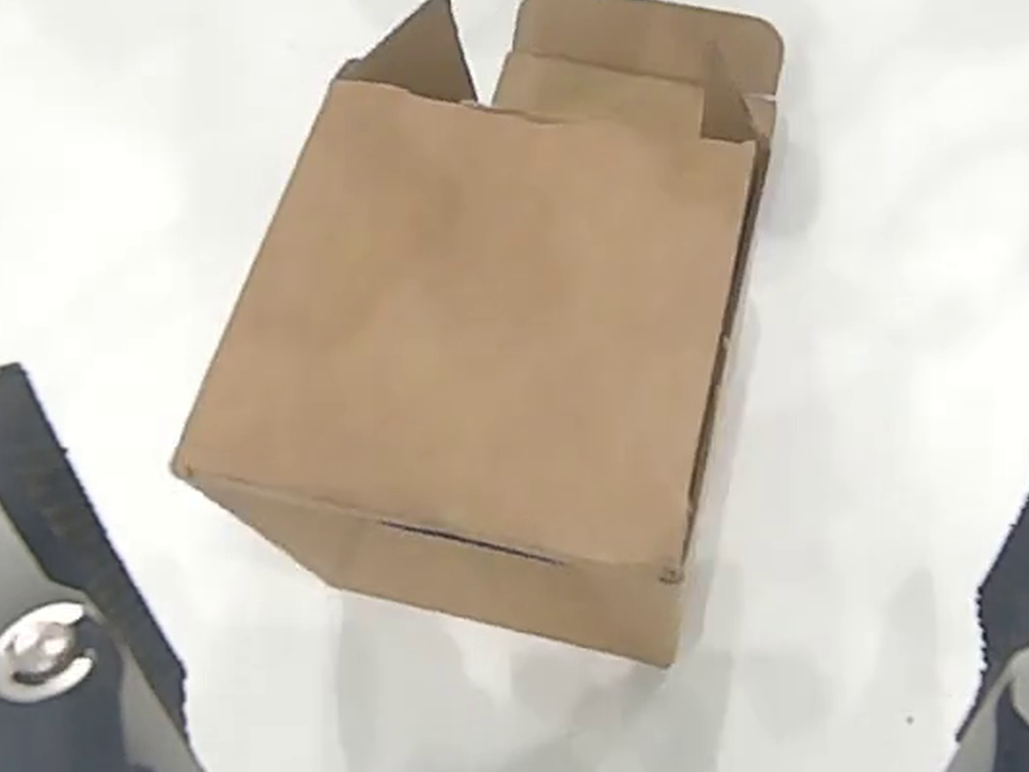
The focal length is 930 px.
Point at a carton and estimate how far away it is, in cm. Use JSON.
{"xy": [492, 370], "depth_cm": 14.5}
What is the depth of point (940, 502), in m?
0.210
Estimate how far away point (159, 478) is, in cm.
22.7
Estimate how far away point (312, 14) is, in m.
0.289
